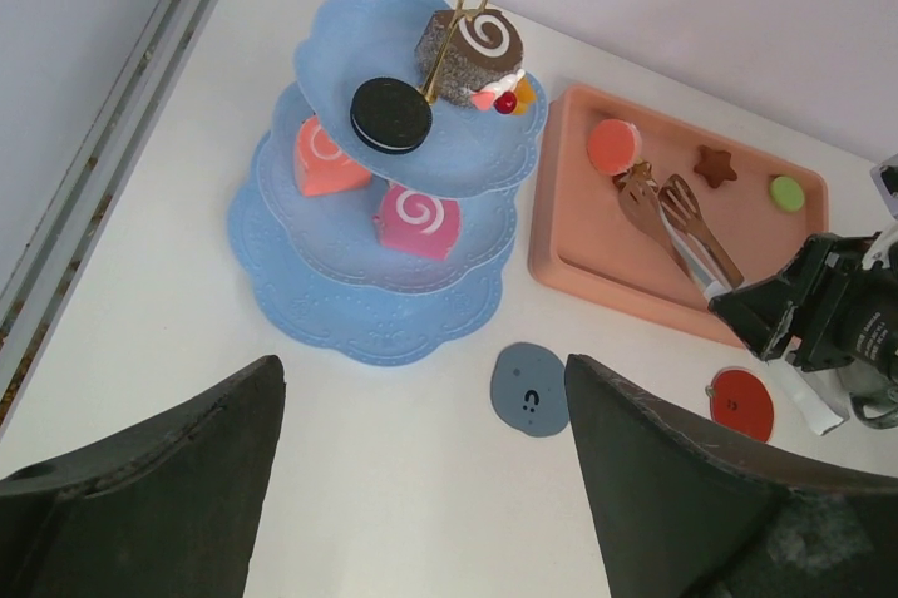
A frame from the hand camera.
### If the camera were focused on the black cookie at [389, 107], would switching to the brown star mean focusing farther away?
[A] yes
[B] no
A

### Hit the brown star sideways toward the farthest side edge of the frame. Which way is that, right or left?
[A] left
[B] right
A

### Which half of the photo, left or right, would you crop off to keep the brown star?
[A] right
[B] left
B

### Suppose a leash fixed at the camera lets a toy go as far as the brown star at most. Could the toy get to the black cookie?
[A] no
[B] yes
B

